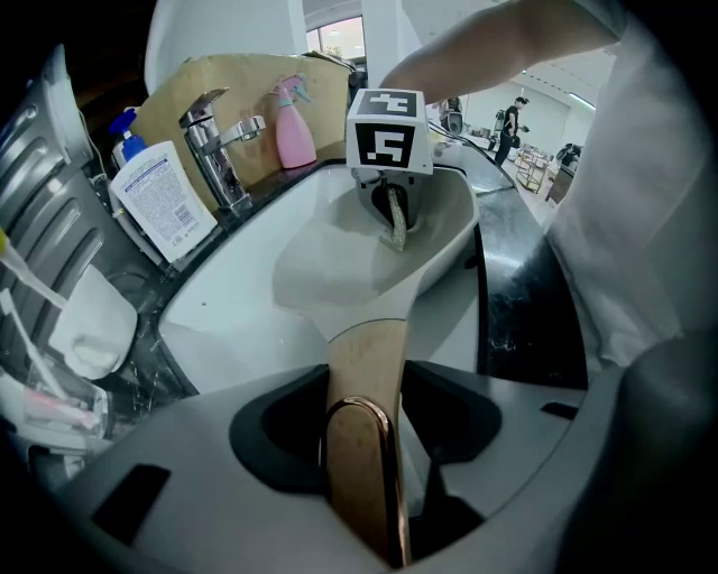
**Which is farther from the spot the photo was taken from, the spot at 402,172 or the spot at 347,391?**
spot at 402,172

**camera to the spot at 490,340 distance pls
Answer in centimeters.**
8.3

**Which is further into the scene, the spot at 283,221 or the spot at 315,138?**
spot at 315,138

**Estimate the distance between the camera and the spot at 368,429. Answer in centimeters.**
6.1

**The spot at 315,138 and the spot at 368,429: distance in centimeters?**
61.5

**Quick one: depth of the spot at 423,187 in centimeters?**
22.2

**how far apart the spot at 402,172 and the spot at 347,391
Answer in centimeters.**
23.9

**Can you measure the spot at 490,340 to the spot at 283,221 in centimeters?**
32.7

